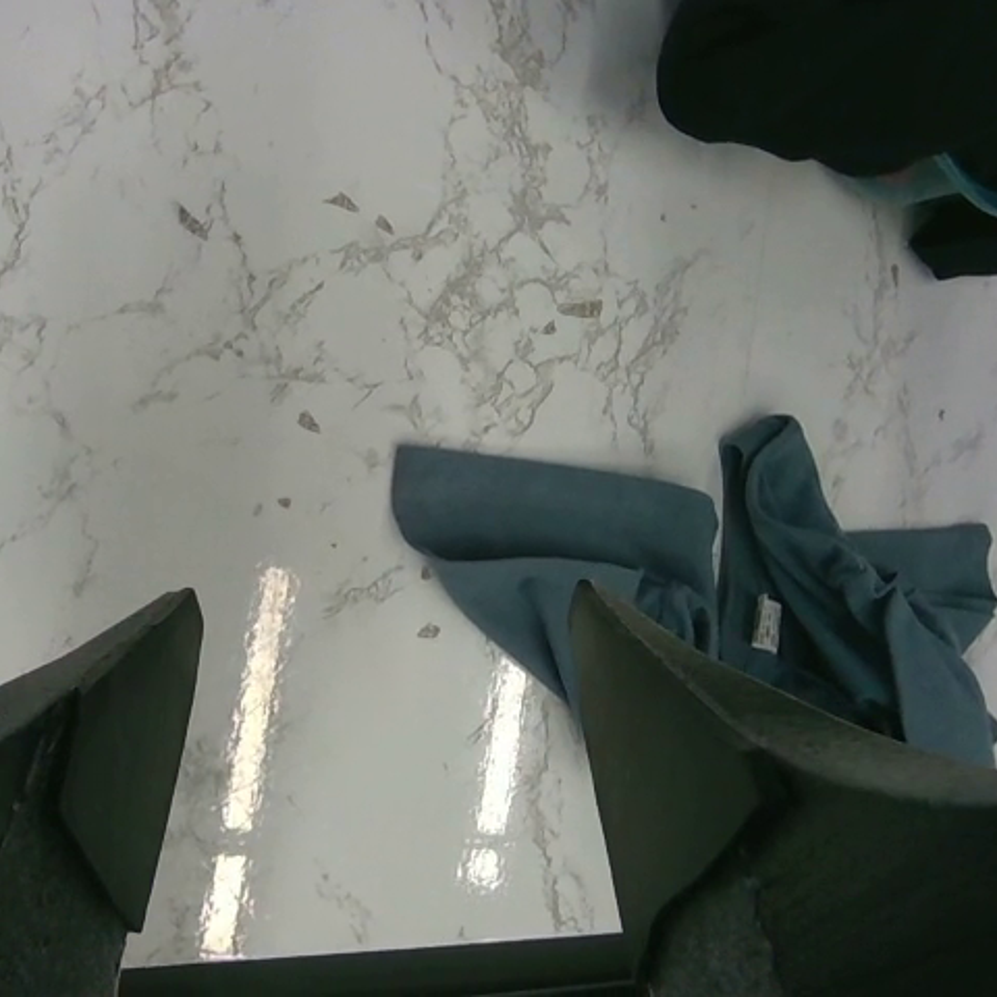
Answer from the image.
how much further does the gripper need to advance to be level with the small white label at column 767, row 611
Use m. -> 0.138 metres
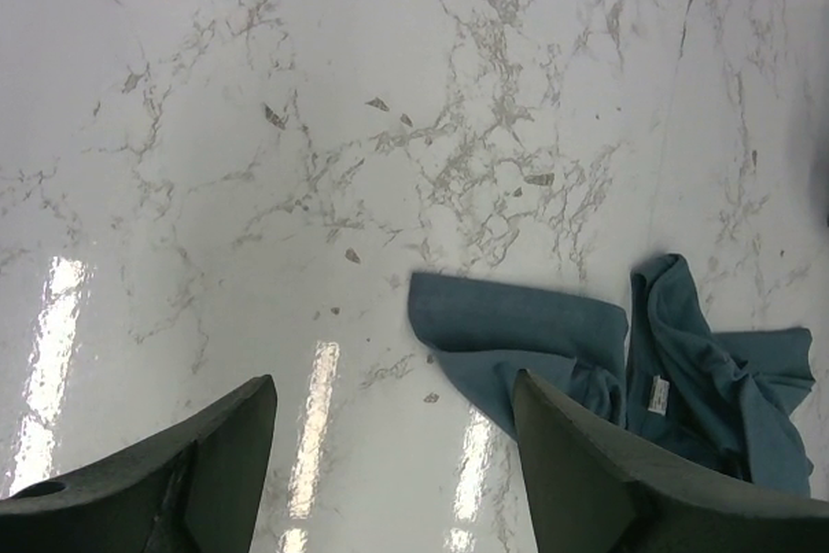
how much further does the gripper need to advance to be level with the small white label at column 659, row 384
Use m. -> 0.137 metres
